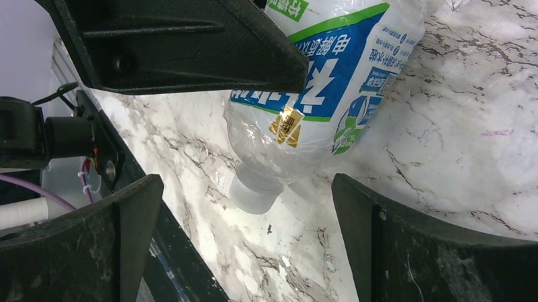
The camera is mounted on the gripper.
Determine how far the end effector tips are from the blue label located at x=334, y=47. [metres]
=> 0.076m
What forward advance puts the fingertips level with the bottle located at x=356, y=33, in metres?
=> 0.018m
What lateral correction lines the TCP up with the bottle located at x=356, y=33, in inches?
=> 1.7in to the right
